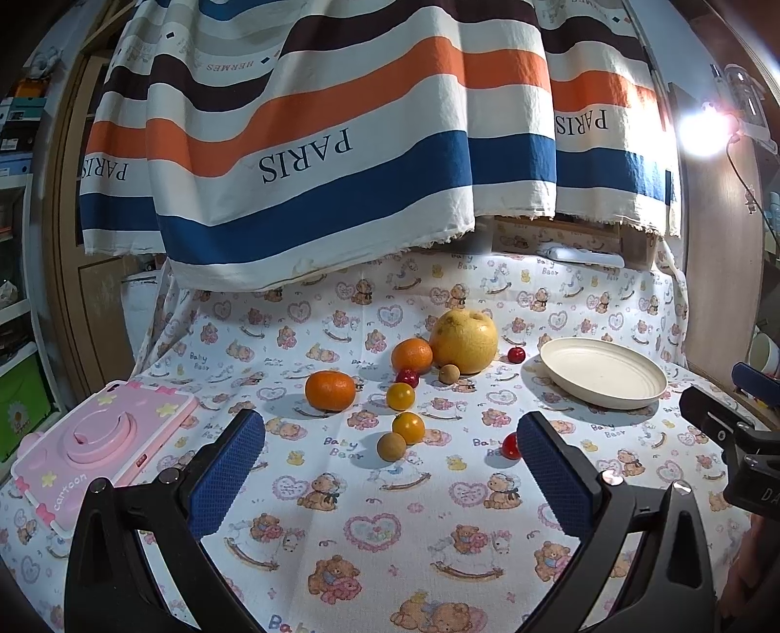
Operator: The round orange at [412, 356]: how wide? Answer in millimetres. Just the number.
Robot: 49
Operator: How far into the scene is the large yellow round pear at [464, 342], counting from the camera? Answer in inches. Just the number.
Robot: 13.5
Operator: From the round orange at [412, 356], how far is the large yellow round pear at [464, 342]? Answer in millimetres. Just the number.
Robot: 64
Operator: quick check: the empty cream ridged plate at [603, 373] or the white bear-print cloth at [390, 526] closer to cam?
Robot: white bear-print cloth
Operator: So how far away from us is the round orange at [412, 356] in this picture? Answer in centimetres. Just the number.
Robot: 34.7
